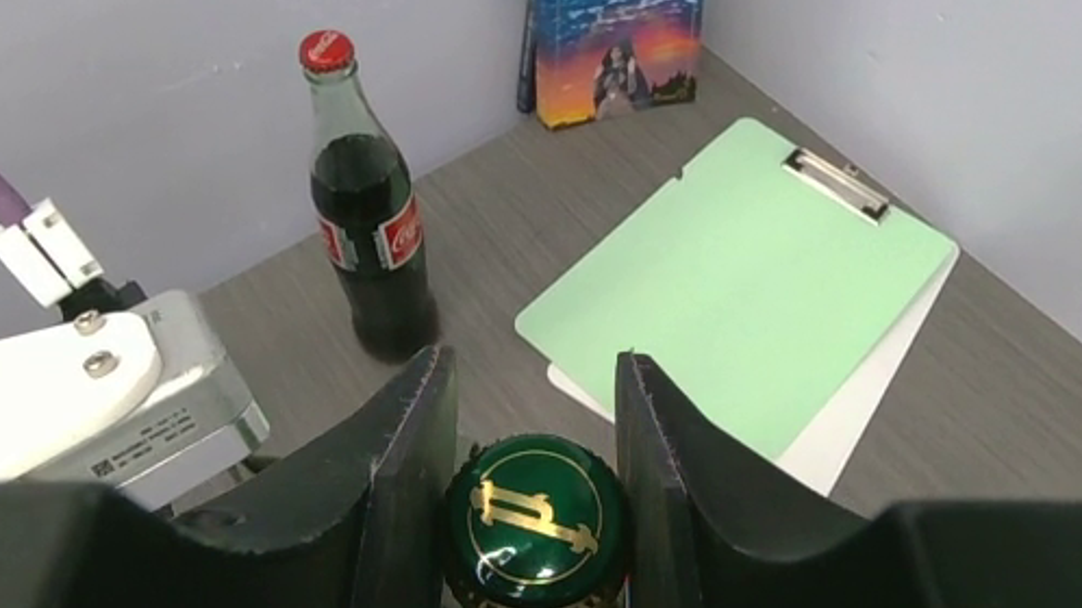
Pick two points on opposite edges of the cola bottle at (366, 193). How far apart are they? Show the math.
Physical size: about 5.7 cm
Endpoints: (316, 205), (411, 184)
Size in the image = sqrt((411 - 316)^2 + (205 - 184)^2) = 97 px
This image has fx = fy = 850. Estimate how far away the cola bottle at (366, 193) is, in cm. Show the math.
Depth = focal length * physical size / size in the image = 850 * 5.7 / 97 = 49.9 cm
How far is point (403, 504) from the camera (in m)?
0.096
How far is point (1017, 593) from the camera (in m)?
0.032
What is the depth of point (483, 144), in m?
0.774
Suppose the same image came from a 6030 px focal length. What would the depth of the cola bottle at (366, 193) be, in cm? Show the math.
Depth = focal length * physical size / size in the image = 6030 * 5.7 / 97 = 354.3 cm
